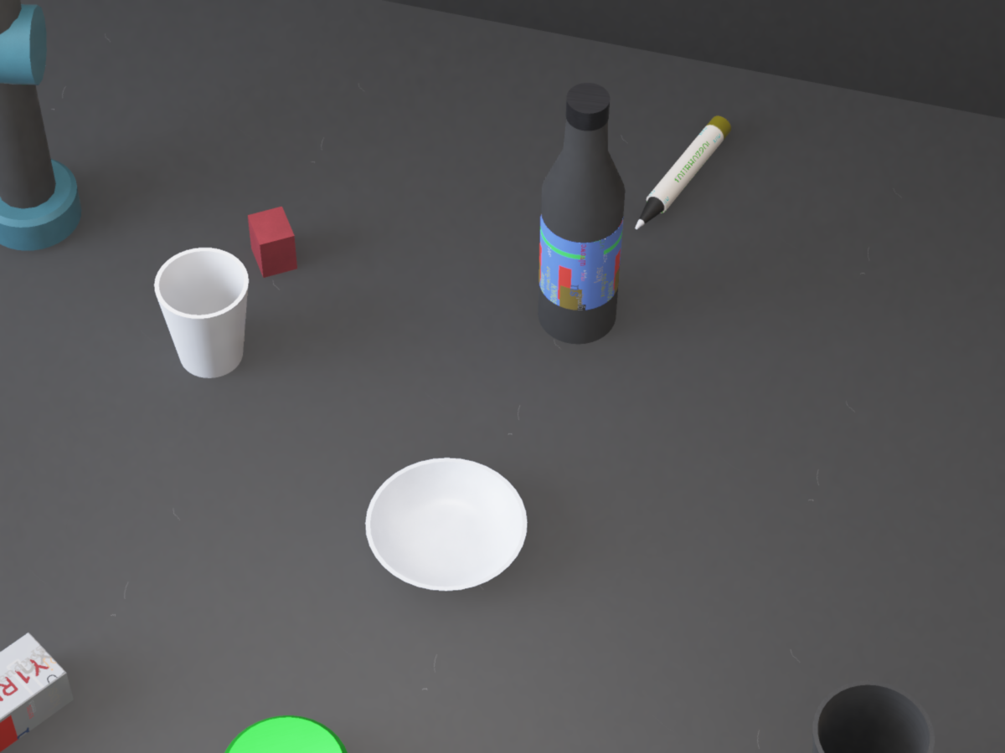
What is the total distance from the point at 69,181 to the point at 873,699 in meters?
0.758

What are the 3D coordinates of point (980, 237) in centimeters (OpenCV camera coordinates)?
(37.6, -11.0, 183.8)

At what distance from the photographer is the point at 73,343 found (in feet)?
5.784

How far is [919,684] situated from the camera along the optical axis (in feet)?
5.194

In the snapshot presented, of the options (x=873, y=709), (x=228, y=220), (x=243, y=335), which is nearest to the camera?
(x=873, y=709)

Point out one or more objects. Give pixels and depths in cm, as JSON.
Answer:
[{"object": "bottle", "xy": [581, 226], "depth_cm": 166.3}, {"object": "bowl", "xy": [445, 524], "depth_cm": 165.8}]

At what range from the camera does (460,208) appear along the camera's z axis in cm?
185.2

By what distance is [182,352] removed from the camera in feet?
5.657

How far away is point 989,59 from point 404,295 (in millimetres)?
512

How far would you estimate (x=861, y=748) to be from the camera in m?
1.508

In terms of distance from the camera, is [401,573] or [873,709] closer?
[873,709]

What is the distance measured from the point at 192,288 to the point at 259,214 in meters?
0.094

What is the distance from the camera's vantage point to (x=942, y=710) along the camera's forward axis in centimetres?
157.1

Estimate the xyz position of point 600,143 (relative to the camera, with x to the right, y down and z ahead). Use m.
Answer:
(0.068, -0.162, 1.623)

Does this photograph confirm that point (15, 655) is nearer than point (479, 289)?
Yes

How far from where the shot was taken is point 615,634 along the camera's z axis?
5.269ft

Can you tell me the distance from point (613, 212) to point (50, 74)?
0.551 metres

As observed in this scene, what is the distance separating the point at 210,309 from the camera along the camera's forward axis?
5.754 feet
